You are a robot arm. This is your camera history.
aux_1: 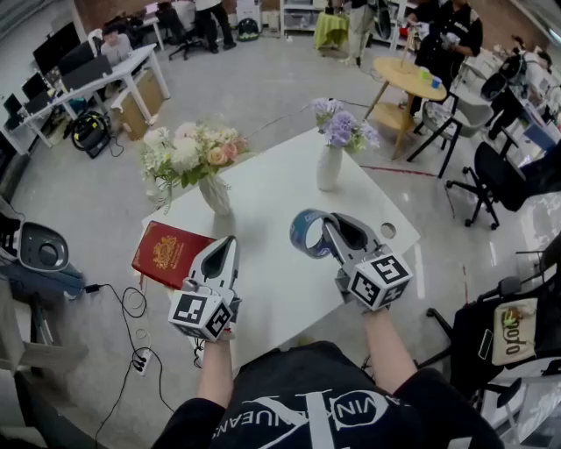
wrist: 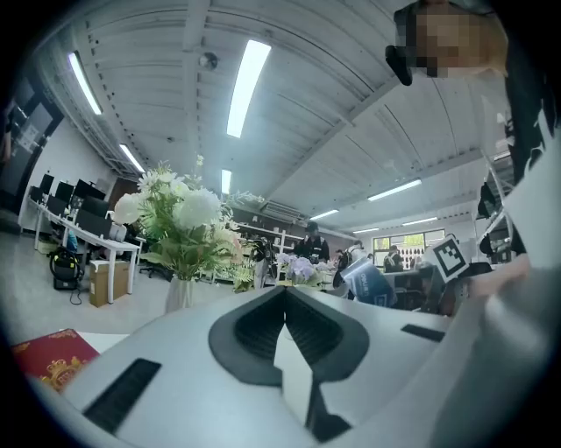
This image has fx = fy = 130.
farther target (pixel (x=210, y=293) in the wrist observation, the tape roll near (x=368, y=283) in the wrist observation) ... Pixel (x=210, y=293) in the wrist observation.
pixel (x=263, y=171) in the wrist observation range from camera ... 2.93 meters.
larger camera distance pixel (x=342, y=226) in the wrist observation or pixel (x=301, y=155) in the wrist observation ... Pixel (x=342, y=226) in the wrist observation.
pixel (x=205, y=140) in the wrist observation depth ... 2.07 meters.
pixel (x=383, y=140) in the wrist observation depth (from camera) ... 1.57 meters.
